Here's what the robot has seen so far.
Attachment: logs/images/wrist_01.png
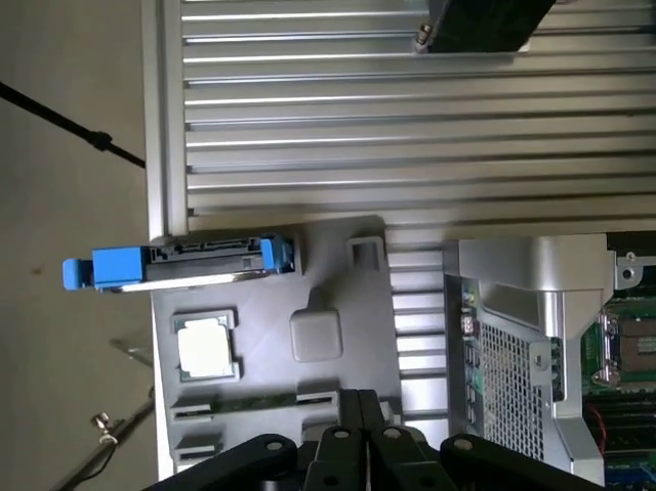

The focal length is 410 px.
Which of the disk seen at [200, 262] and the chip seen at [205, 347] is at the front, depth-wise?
disk
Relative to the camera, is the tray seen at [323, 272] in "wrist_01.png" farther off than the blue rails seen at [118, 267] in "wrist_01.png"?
yes
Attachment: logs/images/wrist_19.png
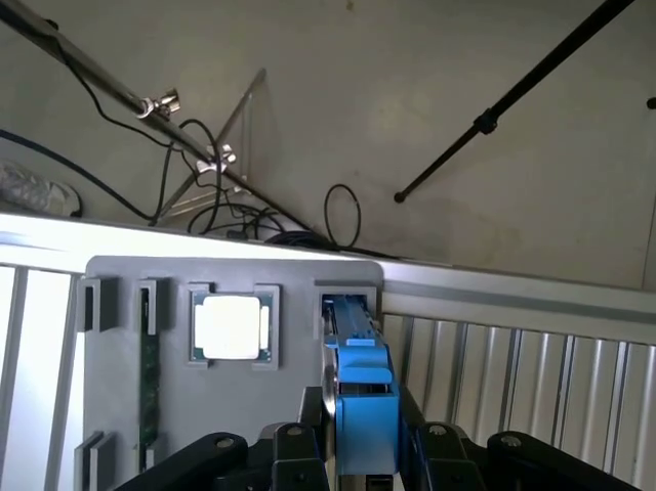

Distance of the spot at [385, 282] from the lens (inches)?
11.5
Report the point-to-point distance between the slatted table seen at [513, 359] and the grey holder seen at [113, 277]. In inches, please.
11.4
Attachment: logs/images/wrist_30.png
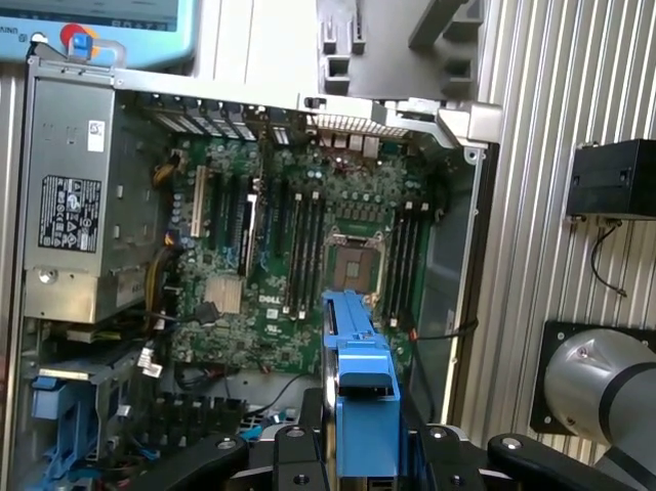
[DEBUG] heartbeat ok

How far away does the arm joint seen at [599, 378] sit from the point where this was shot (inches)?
19.0
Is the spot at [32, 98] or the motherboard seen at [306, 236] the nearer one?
spot at [32, 98]
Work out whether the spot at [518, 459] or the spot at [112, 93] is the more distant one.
spot at [112, 93]
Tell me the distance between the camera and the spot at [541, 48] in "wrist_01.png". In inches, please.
14.9
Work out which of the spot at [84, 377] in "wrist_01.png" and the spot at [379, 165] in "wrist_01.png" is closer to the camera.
spot at [379, 165] in "wrist_01.png"
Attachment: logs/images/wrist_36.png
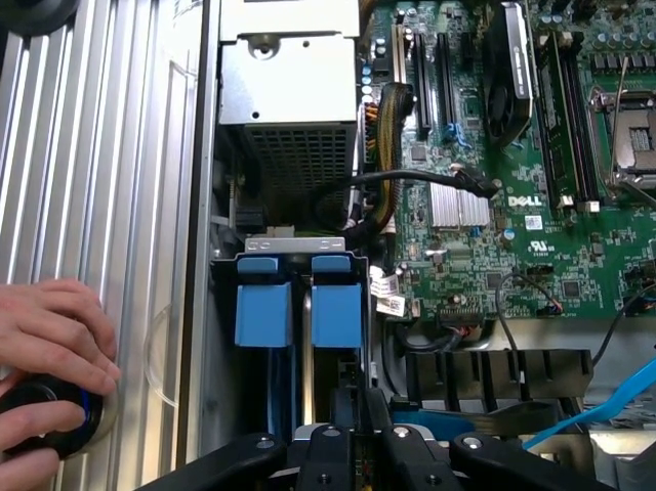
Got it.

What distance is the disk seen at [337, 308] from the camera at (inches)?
6.8
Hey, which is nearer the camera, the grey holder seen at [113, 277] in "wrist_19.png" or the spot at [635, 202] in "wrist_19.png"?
grey holder seen at [113, 277] in "wrist_19.png"
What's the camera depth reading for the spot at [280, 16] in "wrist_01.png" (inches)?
14.8
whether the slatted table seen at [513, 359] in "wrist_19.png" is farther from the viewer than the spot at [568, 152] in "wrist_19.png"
no
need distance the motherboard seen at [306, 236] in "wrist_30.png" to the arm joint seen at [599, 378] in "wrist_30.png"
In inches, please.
15.6
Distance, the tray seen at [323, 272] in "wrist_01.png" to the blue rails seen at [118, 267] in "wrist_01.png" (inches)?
7.5
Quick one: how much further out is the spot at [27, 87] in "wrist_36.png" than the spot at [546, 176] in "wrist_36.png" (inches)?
2.3
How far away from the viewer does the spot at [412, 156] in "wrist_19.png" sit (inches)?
45.2
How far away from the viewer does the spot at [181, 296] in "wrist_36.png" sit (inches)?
13.4
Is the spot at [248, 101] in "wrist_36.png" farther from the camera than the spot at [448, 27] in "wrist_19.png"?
no
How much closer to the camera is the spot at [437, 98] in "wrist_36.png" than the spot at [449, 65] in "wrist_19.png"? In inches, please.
32.1
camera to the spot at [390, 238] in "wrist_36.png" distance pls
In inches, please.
10.6
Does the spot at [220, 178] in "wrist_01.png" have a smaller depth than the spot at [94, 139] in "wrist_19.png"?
yes
